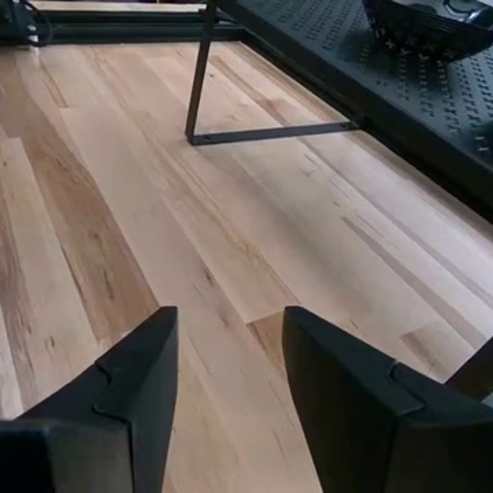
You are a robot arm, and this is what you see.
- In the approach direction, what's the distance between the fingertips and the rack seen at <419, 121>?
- 0.109 m
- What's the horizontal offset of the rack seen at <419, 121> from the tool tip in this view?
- right 0.087 m
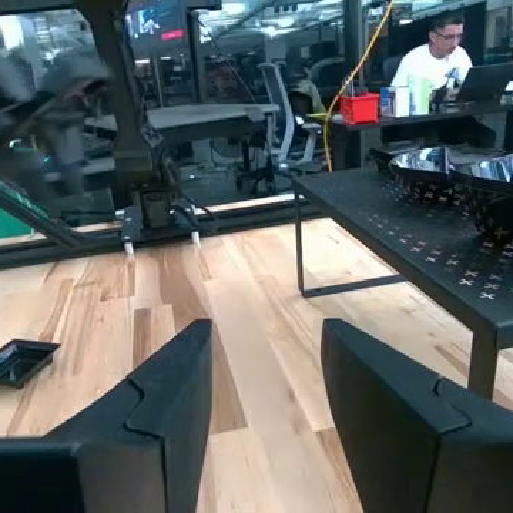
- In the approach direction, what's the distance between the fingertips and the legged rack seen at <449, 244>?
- 0.163 m
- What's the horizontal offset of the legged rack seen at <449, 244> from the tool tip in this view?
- right 0.116 m
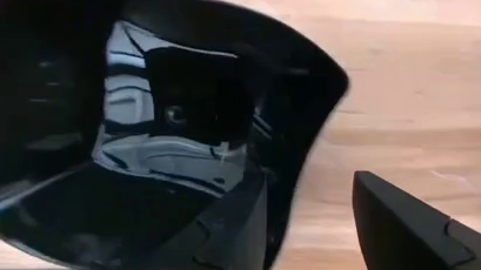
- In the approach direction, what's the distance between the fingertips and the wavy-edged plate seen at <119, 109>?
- 0.026 m
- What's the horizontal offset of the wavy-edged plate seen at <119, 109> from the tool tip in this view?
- left 0.065 m
